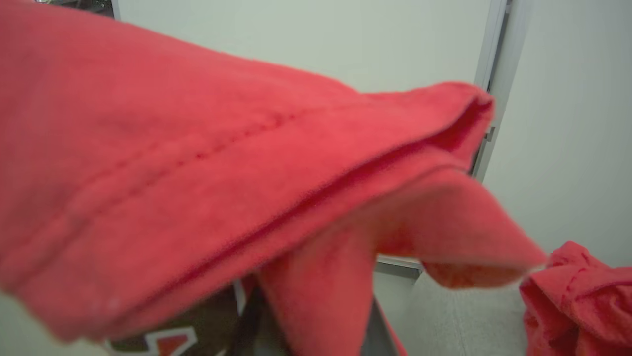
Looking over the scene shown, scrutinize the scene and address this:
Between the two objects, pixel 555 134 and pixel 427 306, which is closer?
pixel 427 306

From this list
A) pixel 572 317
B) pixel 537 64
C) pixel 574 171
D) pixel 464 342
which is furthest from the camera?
pixel 574 171

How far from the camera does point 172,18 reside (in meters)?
0.643

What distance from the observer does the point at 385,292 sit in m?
0.731

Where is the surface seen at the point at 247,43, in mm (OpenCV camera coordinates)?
(-170, -345, 619)

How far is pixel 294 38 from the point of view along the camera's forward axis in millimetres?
587

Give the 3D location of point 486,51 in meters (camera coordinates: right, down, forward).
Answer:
(0.369, -0.267, 0.497)

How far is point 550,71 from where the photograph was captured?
47.6 cm

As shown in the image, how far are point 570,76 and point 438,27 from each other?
0.292 meters

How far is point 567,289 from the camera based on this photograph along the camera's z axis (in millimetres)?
194

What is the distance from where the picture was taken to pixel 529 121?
52.1 centimetres

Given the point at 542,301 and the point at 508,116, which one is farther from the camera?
the point at 508,116

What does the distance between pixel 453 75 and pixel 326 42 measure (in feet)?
0.989

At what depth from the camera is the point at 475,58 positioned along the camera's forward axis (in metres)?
0.507

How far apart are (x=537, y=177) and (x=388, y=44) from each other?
0.477 meters

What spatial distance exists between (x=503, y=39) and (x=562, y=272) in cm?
49.6

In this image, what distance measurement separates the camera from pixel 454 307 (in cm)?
30.4

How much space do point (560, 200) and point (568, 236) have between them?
10.7cm

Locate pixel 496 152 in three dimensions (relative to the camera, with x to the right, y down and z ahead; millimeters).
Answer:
(439, -58, 563)

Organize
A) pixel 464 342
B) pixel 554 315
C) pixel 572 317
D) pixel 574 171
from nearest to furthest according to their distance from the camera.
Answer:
1. pixel 572 317
2. pixel 554 315
3. pixel 464 342
4. pixel 574 171

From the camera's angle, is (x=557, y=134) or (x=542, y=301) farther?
(x=557, y=134)

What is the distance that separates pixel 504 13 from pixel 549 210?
0.478 metres

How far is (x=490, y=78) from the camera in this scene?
519mm
